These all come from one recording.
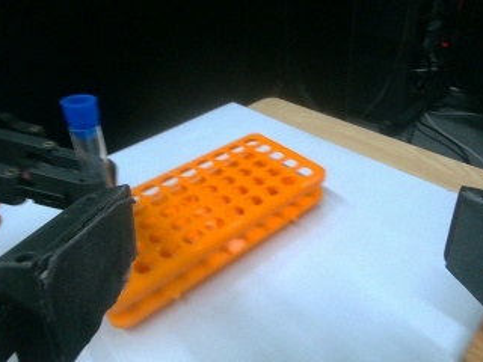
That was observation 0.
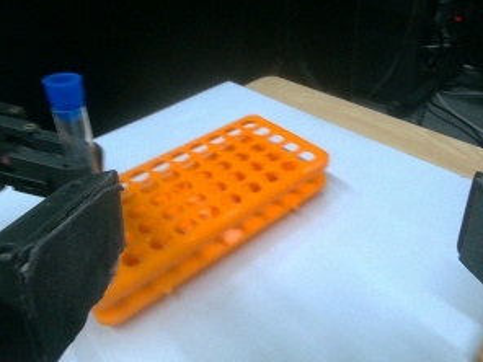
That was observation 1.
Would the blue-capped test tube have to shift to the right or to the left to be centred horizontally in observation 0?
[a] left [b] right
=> [b]
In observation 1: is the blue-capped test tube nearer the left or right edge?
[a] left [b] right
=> [a]
